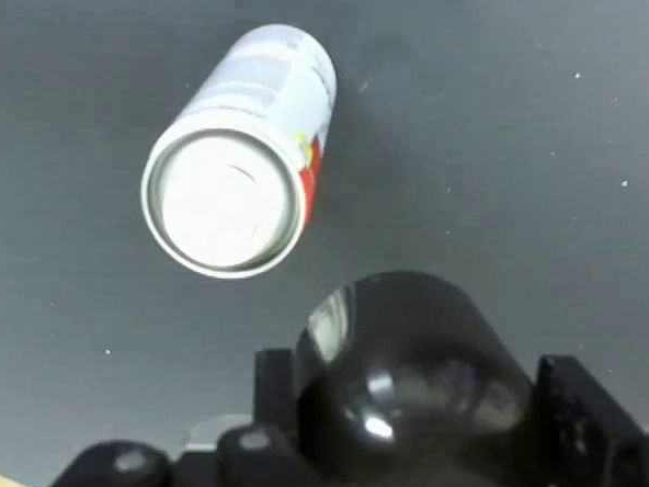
What is the distance between the camera and the lid seen at column 218, row 195?
A) 243 millimetres
B) 143 millimetres
C) 85 millimetres
A

Looking at the lid seen at column 218, row 195, how wide is it?
A) 41 millimetres
B) 87 millimetres
A

